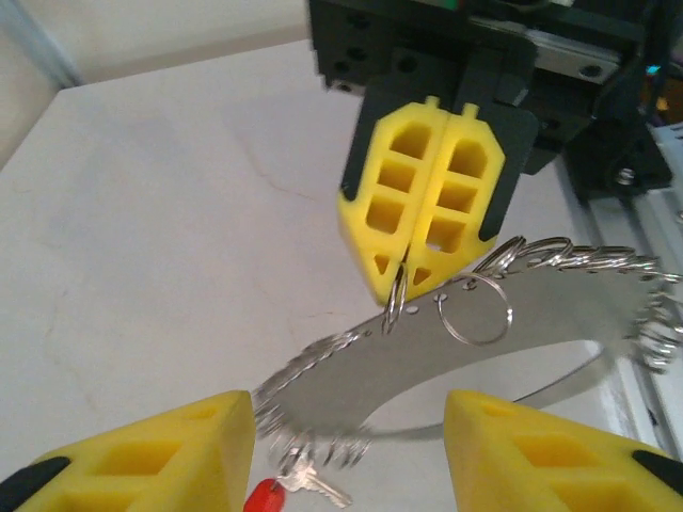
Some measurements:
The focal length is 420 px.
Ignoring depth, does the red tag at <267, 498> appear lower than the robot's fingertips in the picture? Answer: yes
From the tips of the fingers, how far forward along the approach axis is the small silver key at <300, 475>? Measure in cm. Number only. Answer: 11.5
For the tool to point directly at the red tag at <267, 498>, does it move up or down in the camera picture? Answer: down
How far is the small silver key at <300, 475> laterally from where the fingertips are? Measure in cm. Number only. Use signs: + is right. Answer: -3.0
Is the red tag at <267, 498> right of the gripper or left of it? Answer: left
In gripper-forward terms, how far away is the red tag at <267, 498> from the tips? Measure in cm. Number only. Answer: 10.2
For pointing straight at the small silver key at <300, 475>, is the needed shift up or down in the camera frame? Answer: down
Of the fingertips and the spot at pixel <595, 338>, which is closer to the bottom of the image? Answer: the fingertips
